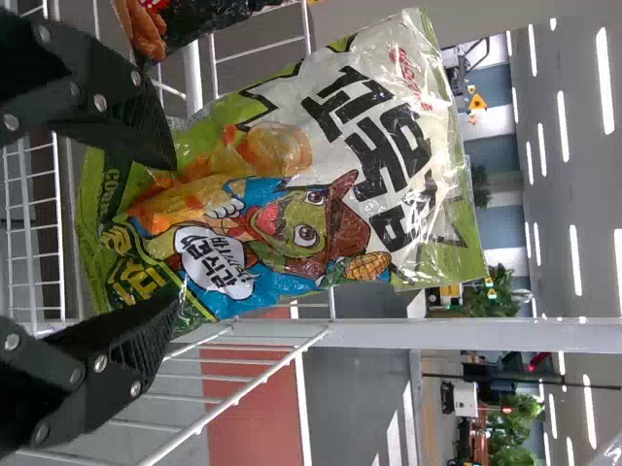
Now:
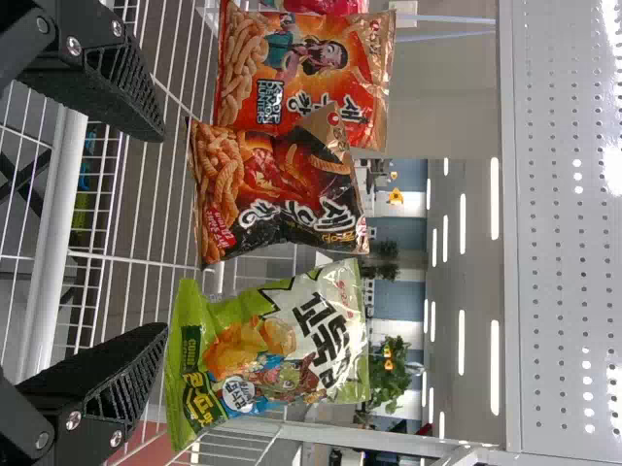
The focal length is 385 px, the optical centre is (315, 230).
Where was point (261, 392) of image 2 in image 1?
[257, 257]
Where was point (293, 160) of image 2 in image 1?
out of view
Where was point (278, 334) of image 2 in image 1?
[271, 142]
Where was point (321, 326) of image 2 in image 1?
[365, 122]
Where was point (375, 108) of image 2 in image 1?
out of view
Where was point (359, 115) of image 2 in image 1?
out of view
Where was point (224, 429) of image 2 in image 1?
[235, 343]
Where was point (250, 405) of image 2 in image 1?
[245, 284]
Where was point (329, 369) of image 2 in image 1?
[394, 209]
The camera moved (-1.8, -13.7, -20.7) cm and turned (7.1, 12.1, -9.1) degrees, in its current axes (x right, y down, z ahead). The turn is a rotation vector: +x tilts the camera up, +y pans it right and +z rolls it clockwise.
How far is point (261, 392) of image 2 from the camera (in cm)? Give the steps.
Same point in image 1: (257, 257)
Lens distortion: small
Without the rotation = (257, 257) rotated by (-7.1, -12.1, 9.1) degrees = (160, 292)
Shift in x = 160 - 261 = -101 px
Pixels from centre = 160 - 315 = -155 px
Depth = (focal length * move right - pixels from centre * move ahead) / shift = (385 * (-1.8) - (-155) * (-20.7)) / (-101) = (-693 - 3208.5) / (-101) = -3901.5 / (-101) = 38.6 cm
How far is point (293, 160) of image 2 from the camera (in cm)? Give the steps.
Same point in image 1: out of view, so can't triangulate
Estimated depth ~ 41.7 cm
